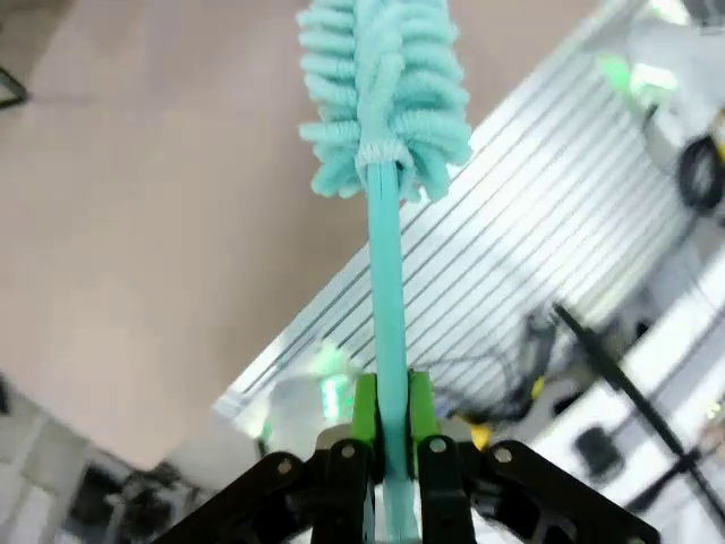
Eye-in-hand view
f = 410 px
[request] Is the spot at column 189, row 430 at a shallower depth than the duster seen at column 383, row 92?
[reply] No
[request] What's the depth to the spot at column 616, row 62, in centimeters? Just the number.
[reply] 47.9
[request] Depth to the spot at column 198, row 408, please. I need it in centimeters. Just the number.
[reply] 49.6
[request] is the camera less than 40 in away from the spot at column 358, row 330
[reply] Yes
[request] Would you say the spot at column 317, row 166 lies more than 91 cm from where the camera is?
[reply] No
